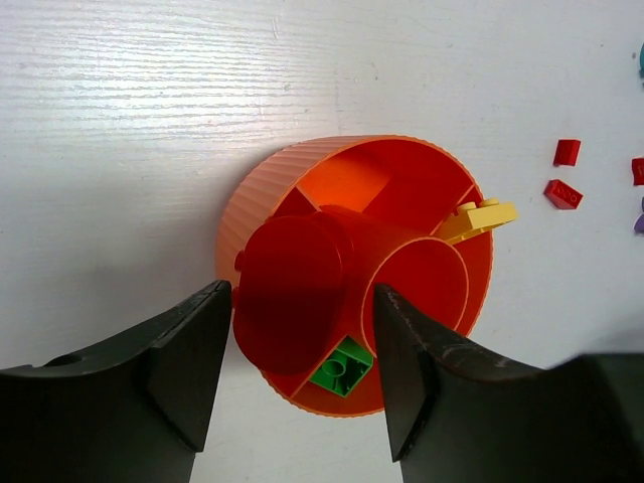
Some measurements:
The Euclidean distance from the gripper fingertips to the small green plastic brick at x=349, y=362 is 9.2 cm.
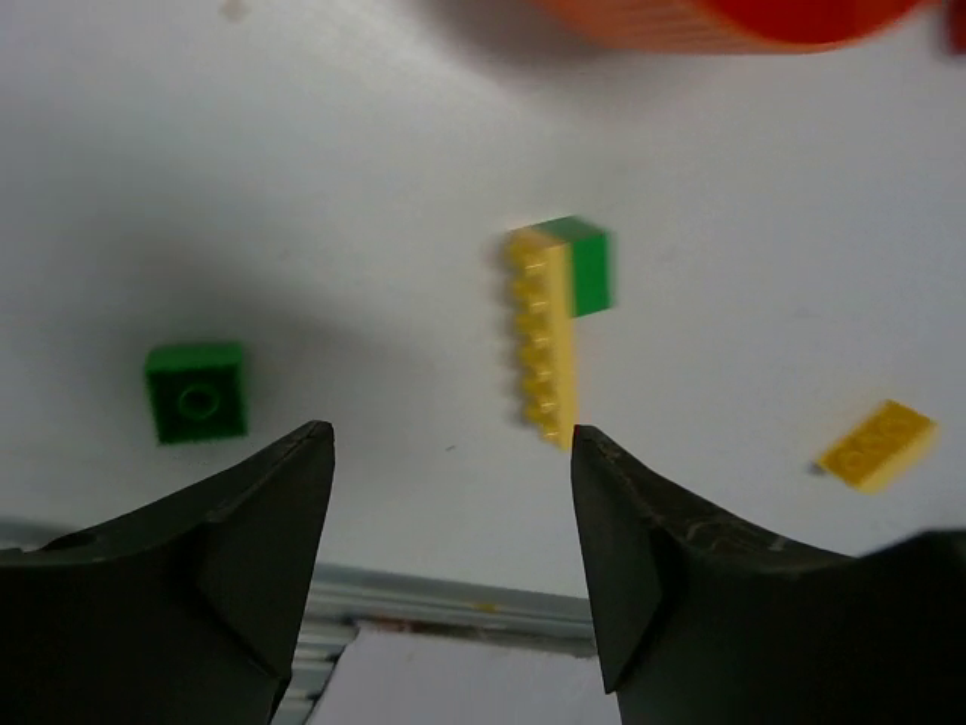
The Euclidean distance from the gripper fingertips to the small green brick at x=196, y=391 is 11.4 cm.
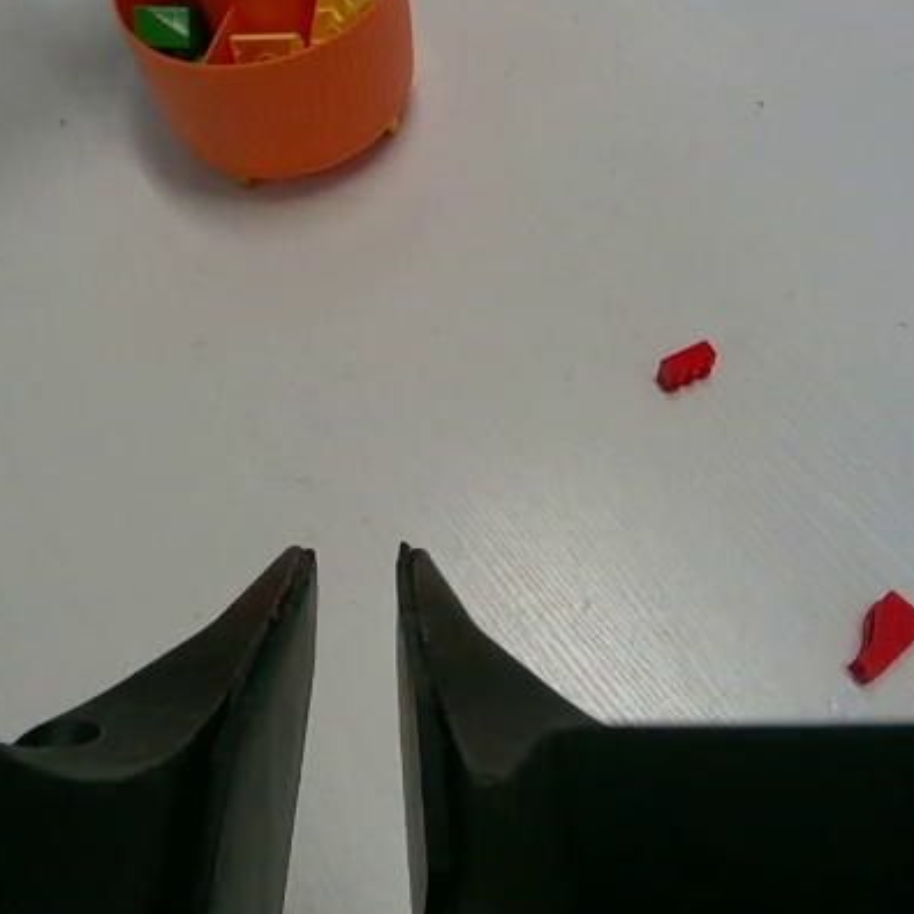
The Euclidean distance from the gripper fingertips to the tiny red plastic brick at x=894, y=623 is 29.1 cm.
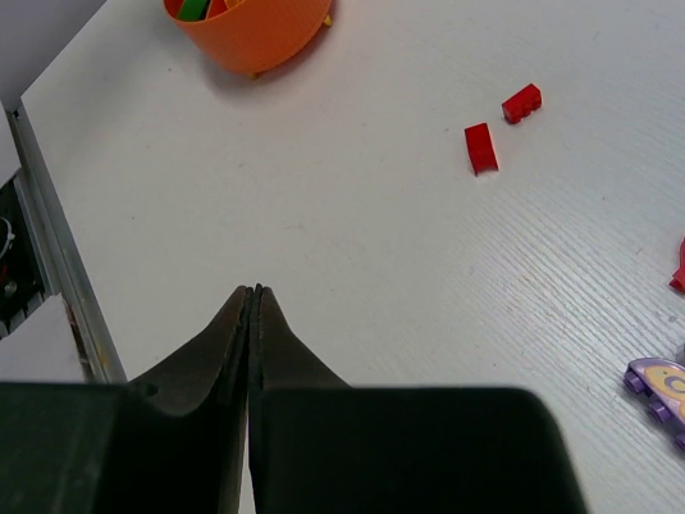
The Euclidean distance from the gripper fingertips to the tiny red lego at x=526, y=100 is 28.6 cm.
